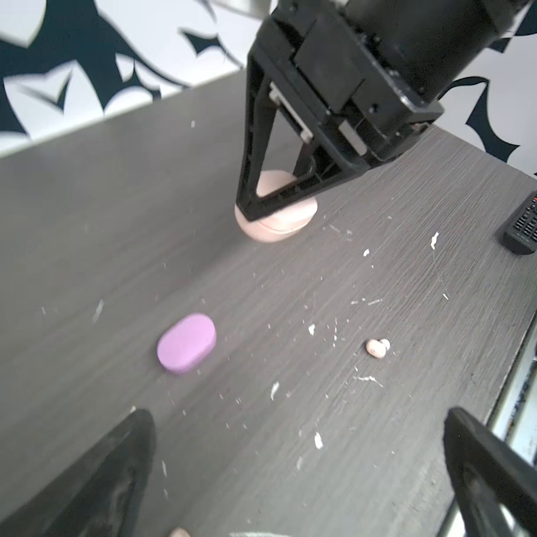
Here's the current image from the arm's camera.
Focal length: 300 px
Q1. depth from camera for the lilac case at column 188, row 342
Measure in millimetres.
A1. 302

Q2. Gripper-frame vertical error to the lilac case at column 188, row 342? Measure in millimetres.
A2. down: 120

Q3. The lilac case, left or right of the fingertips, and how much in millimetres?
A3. left: 106

